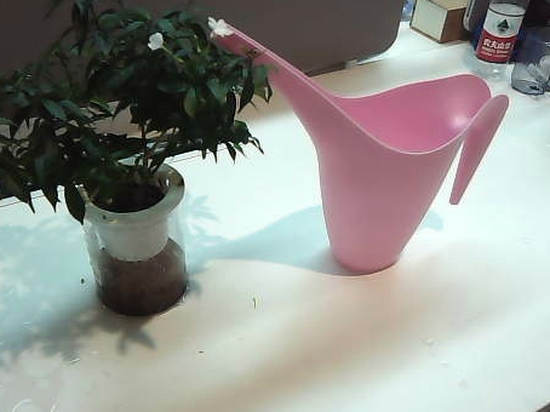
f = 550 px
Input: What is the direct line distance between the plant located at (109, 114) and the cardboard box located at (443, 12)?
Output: approx. 99.9 cm
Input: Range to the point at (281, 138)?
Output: approx. 90.6 cm
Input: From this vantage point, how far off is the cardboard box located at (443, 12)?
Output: approx. 123.5 cm
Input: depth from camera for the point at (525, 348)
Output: approx. 59.2 cm
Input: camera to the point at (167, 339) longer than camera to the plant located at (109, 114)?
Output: yep
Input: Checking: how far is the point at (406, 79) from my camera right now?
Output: approx. 110.7 cm
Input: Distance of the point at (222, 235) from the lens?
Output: approx. 70.7 cm
